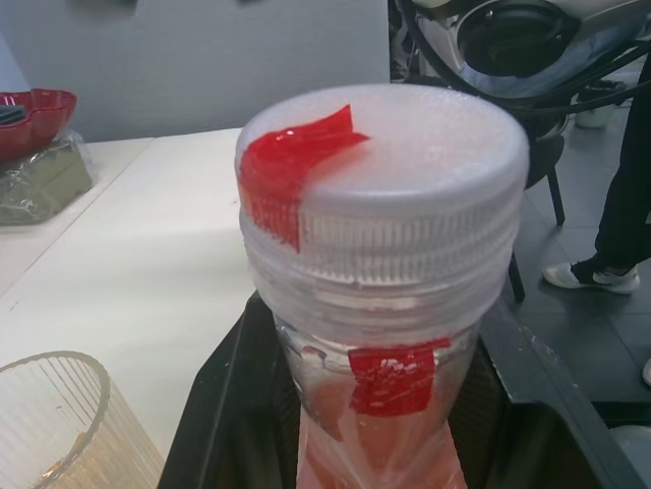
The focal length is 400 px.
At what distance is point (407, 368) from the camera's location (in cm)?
5.7

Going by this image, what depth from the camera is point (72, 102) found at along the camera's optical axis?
509 millimetres

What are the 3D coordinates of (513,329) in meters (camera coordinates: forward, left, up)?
(0.062, -0.029, -0.013)

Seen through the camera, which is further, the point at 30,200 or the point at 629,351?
the point at 629,351

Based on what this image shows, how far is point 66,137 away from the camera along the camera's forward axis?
19.05 inches

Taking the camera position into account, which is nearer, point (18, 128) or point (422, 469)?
point (422, 469)

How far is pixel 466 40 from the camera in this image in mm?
228

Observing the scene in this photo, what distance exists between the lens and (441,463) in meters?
0.072

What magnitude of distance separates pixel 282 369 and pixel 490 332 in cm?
3.2

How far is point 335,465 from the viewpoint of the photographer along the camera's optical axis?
7.2 cm

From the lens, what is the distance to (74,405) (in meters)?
0.168

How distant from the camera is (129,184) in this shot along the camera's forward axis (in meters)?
0.508

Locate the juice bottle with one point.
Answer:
(381, 294)

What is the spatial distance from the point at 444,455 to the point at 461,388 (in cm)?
1.6

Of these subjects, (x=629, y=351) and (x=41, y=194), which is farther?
(x=629, y=351)

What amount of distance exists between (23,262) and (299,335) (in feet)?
1.424

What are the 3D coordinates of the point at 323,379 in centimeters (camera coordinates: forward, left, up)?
(6.1, 0.0, -2.1)
